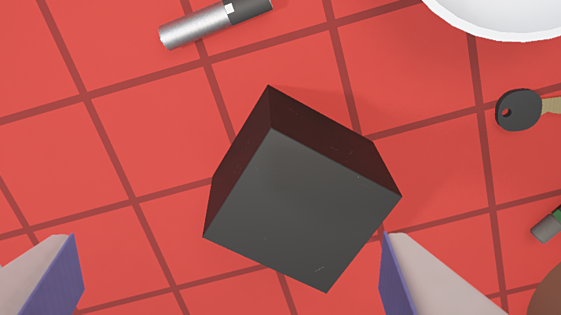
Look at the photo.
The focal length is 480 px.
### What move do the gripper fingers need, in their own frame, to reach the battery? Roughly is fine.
1cm to the left, 4cm up and 10cm forward.

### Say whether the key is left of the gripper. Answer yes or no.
No.

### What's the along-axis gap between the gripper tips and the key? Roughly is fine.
Looks like 11cm.

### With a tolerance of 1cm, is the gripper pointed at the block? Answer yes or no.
No.

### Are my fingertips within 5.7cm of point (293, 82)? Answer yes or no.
No.

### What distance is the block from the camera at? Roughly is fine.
I'd estimate 17cm.

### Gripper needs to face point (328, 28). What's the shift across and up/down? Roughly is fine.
That's 3cm to the right and 3cm up.

